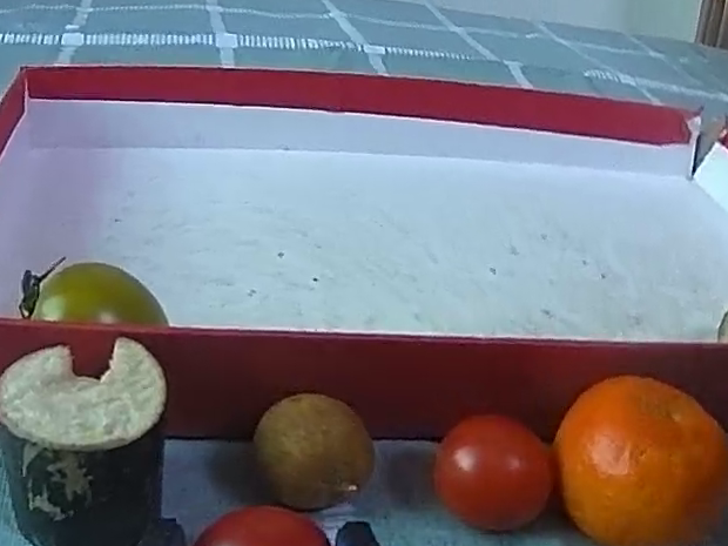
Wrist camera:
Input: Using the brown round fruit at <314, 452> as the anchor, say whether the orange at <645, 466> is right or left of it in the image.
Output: right
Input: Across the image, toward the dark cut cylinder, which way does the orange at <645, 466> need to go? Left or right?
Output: left
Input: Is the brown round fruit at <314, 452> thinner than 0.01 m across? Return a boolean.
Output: false
